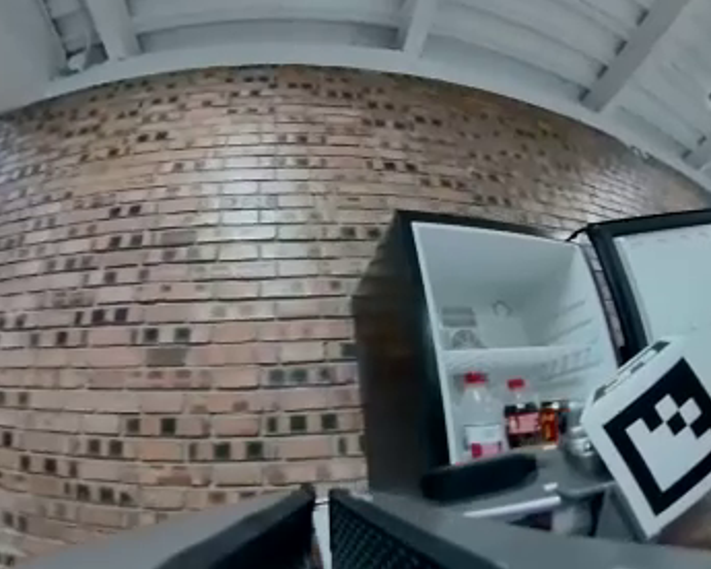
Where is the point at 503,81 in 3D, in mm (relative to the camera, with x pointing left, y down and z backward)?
(-869, -1190, -1637)

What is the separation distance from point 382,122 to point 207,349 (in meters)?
1.071

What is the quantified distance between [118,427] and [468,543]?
85.6 centimetres

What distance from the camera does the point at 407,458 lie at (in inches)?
16.82

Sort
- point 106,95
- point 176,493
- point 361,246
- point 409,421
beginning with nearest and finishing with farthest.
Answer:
point 409,421 → point 176,493 → point 361,246 → point 106,95

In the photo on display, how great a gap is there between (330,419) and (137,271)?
68.5 centimetres

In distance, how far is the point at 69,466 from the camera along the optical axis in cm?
50.3

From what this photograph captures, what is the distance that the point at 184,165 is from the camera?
0.956 meters

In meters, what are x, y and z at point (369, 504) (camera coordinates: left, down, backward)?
(-0.007, 0.071, -0.086)

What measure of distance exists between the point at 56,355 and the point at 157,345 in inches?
12.67

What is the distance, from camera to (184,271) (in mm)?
796

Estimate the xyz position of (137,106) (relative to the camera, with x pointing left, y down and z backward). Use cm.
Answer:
(87.8, -79.3, -106.2)

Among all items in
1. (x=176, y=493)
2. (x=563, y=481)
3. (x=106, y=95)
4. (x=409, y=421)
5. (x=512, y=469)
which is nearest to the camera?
(x=563, y=481)

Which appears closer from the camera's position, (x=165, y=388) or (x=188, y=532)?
(x=188, y=532)

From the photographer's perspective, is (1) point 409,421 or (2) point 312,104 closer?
(1) point 409,421

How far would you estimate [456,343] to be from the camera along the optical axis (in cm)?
64.6

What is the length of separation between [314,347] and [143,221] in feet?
2.174

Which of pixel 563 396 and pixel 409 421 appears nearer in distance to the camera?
pixel 409 421

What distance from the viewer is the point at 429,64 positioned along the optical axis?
1.528m

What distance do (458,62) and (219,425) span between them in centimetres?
208.9

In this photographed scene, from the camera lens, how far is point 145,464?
561 mm

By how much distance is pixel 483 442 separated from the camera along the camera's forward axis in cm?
42.2

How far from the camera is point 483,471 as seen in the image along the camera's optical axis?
20.7 centimetres
